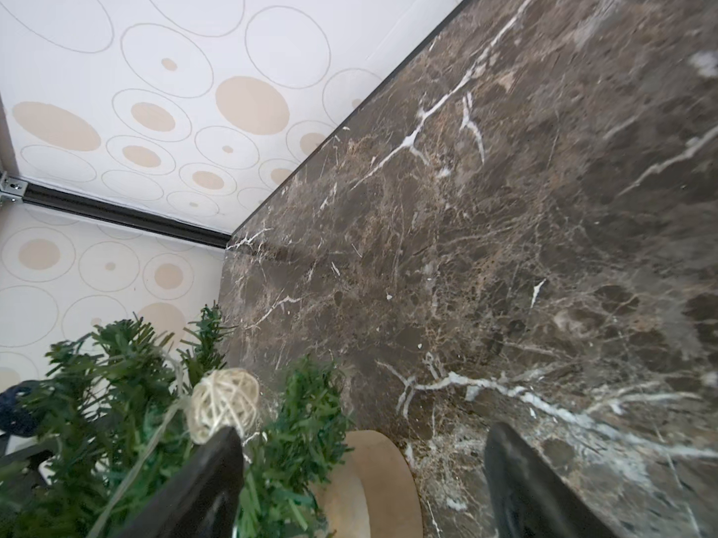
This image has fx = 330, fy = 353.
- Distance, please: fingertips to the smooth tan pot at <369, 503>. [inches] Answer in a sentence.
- Measured at the fingertips, my distance to the smooth tan pot at <369, 503> is 6.4 in.
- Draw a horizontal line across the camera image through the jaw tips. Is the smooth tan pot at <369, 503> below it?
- Yes.
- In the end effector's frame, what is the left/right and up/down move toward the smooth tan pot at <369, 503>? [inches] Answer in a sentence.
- In the gripper's frame, pointing the fingers straight at the smooth tan pot at <369, 503> calls for a shift of 0.1 in to the right and 5.9 in down.
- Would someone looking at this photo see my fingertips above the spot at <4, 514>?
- Yes.
